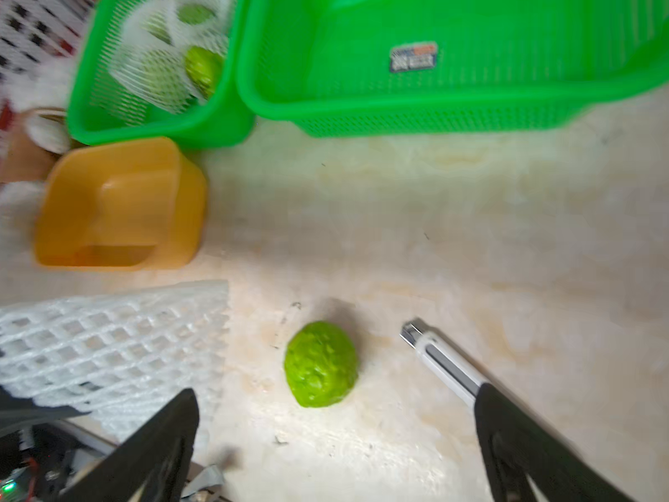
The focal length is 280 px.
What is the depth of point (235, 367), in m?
0.324
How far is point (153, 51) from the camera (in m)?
0.376
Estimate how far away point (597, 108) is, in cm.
27.3
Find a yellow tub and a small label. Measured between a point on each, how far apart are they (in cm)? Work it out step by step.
Yellow tub: pixel (123, 211), depth ≈ 42.8 cm
Small label: pixel (413, 56), depth ≈ 33.9 cm
Gap in the image plane ≈ 44.6 cm
Depth gap = 42.8 - 33.9 = 8.9 cm
Total distance = √(gap in the image plane² + depth gap²) = √(44.6² + 8.9²) = 45.5 cm
